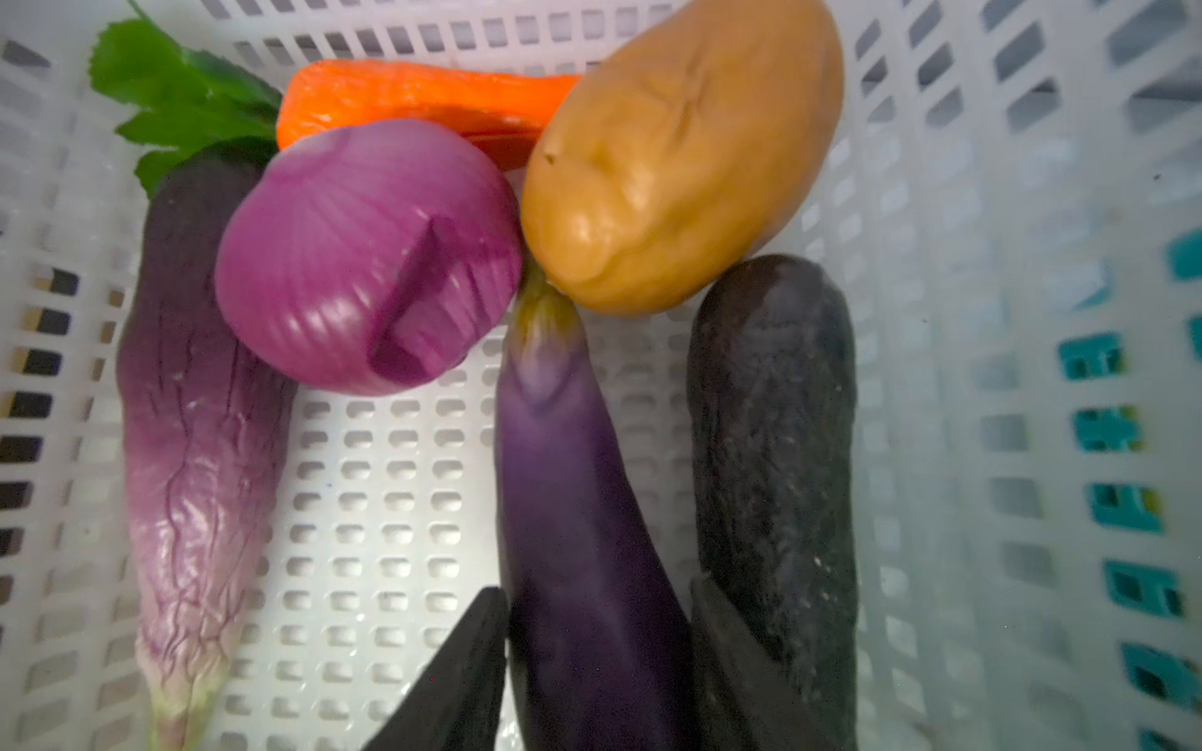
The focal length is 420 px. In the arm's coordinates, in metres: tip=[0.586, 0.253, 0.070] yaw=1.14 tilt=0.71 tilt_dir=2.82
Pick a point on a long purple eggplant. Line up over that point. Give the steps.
Long purple eggplant: pixel (206, 402)
Going straight down, the gripper lands at: (588, 603)
Error right in the picture ~ -0.101 m
Error up in the picture ~ 0.044 m
Picture right, in the arm's axes = (cos(yaw), sin(yaw)) = (cos(1.14), sin(1.14)) = (0.418, 0.909)
Picture up, in the arm's axes = (-sin(yaw), cos(yaw)) = (-0.909, 0.418)
Move = error right * picture right + error up * picture up = -0.101 * (0.418, 0.909) + 0.044 * (-0.909, 0.418) = (-0.082, -0.073) m
Target = tip + move = (0.586, 0.253) + (-0.082, -0.073) = (0.504, 0.180) m
Distance to move = sqrt((-0.082)**2 + (-0.073)**2) = 0.110 m
Lined up before moving (within 0.02 m)? 0.110 >= 0.02, so no
